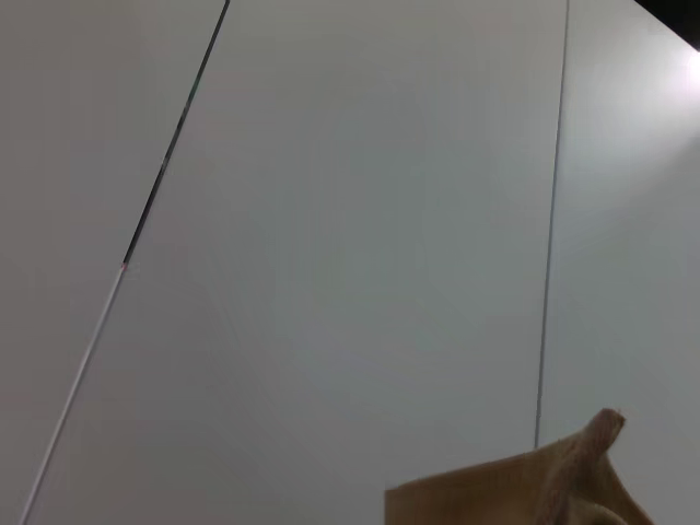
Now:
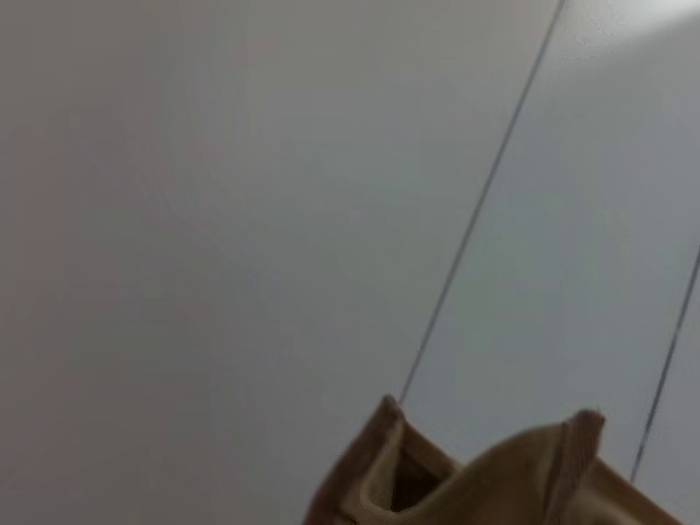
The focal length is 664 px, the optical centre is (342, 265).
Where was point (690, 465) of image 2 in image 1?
out of view
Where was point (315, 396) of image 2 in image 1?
out of view
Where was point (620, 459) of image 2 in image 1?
out of view
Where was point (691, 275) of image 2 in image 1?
out of view
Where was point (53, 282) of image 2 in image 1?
out of view
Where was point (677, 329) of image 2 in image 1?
out of view
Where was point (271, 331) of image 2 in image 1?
out of view
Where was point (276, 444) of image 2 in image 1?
out of view
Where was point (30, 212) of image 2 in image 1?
out of view
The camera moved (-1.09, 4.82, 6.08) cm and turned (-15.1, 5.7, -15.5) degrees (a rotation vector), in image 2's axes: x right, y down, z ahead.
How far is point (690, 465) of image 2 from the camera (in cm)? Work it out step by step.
Match in image 1: out of view, so can't triangulate
Estimated depth: about 71.7 cm
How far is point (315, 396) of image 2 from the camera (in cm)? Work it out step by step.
Match in image 1: out of view, so can't triangulate
Estimated depth: about 52.1 cm
